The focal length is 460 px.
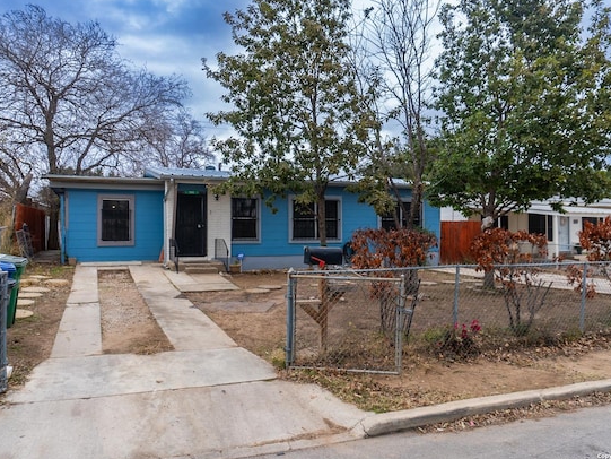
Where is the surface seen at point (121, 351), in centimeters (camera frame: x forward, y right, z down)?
(552, -222, 147)

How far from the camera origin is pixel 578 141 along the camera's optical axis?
8.96 metres

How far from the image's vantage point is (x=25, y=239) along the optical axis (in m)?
14.5

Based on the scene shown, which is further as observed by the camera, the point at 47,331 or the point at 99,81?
the point at 99,81

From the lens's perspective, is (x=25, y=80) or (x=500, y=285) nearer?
(x=500, y=285)

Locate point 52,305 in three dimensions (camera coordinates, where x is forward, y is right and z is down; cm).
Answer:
(796, -444, 134)

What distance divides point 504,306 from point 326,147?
19.2 ft

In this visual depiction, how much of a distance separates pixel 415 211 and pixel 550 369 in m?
3.40

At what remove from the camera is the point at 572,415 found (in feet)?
14.4

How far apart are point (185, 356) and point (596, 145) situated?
27.5ft

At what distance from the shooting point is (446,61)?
10.2 metres

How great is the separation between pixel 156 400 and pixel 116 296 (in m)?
5.62

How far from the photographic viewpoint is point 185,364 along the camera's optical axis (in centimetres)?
511

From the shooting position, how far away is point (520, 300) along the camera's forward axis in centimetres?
660

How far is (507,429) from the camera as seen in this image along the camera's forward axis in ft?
13.2

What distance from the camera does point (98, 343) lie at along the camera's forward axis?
5.81m

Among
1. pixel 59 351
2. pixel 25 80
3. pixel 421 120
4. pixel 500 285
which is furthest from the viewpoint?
pixel 25 80

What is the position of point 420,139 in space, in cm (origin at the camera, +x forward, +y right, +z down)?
(812, 198, -155)

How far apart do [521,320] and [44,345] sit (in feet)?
20.8

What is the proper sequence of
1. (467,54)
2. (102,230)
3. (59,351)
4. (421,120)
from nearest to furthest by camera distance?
(59,351), (421,120), (467,54), (102,230)

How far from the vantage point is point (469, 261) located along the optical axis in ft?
55.0

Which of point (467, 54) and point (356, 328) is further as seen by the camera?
point (467, 54)

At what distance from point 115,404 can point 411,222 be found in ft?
18.8
